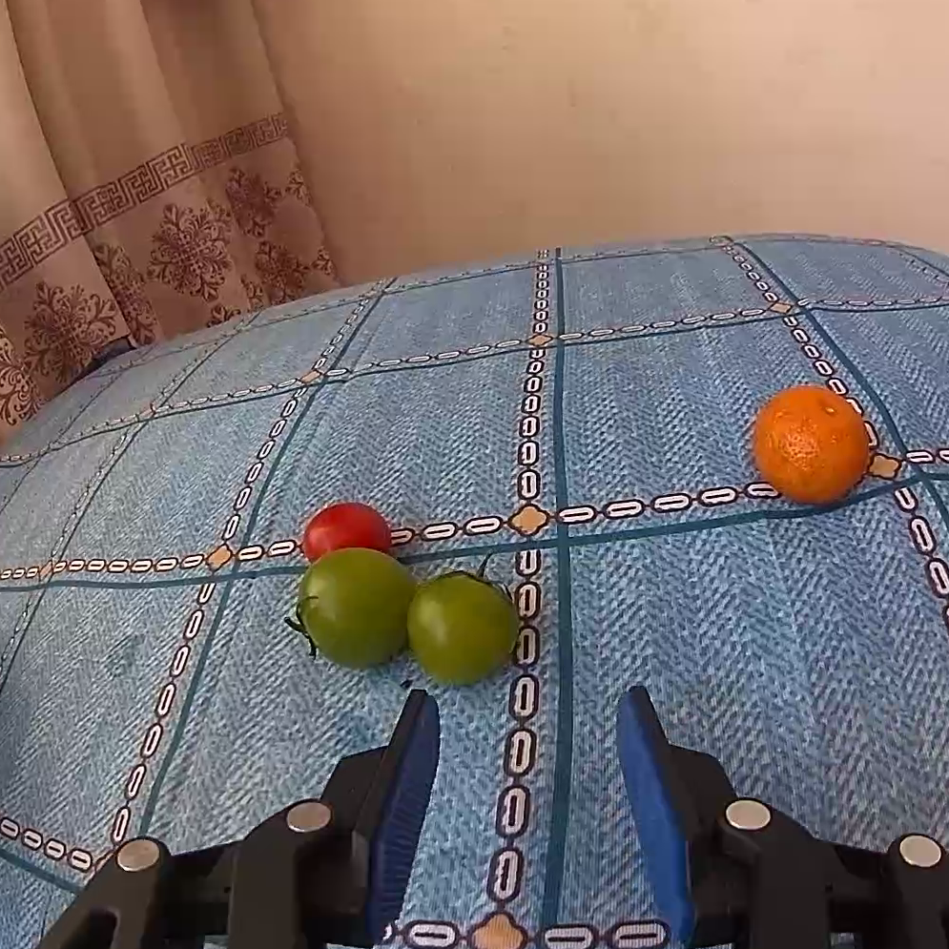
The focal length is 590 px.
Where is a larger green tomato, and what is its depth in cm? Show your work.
Pixel: (355, 594)
Endpoints: (343, 665), (364, 548)
Apparent size = √((364 - 343)² + (665 - 548)²) = 119 px
Physical size ≈ 3.3 cm
Distance = focal length × physical size / apparent size = 590 × 3.3 / 119 = 16.4 cm
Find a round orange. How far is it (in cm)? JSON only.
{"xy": [811, 448], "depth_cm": 15.9}
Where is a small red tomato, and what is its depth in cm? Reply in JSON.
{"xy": [344, 526], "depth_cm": 18.1}
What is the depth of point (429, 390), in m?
0.264
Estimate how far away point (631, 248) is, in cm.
36.8
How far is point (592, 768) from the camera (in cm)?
13.7
